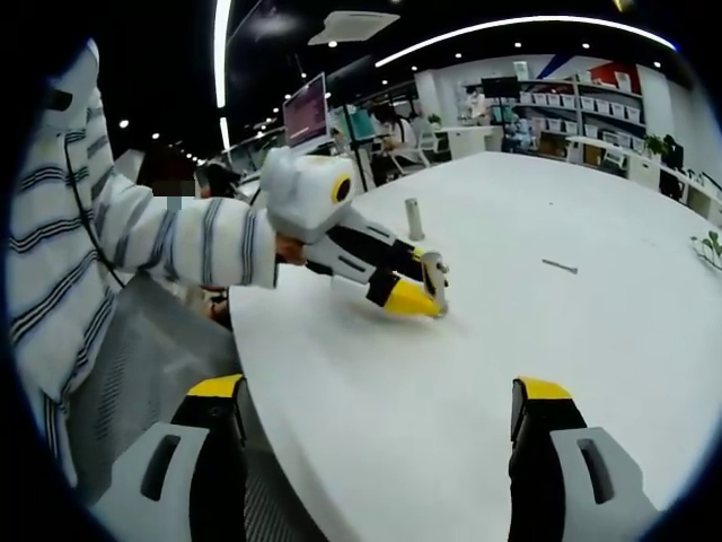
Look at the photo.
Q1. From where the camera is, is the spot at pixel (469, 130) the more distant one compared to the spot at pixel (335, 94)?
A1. Yes.

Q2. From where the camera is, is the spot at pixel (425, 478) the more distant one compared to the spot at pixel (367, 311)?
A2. No.

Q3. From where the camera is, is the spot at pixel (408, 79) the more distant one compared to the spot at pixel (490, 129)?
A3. Yes.

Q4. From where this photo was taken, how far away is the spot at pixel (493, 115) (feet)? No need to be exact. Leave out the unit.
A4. 9

